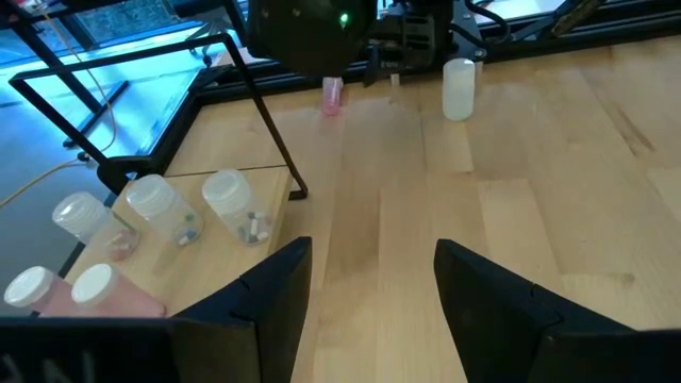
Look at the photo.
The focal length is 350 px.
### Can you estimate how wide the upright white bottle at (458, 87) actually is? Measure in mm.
34 mm

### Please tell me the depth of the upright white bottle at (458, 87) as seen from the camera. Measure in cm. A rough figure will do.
36 cm

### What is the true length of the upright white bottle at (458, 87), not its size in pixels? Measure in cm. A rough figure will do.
7 cm

